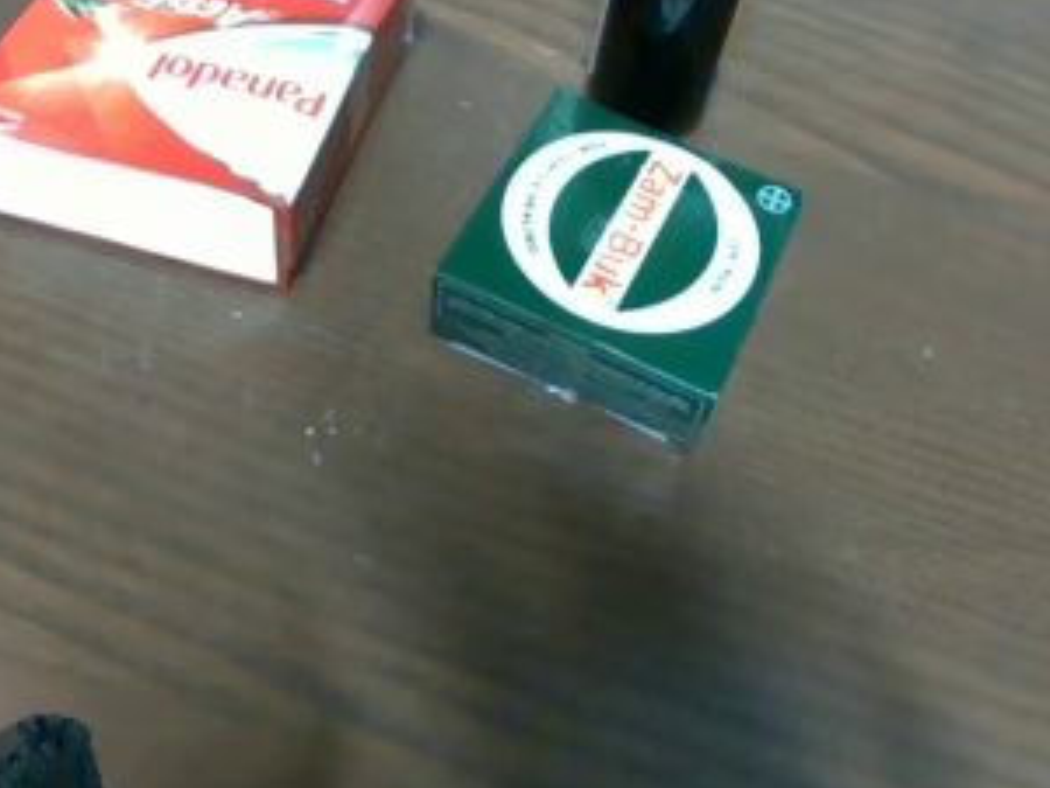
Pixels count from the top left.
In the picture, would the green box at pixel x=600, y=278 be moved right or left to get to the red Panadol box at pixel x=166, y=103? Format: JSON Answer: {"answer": "left"}
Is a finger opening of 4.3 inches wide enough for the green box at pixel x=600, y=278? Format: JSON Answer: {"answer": true}
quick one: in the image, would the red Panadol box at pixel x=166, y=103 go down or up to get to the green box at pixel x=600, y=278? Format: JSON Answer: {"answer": "down"}
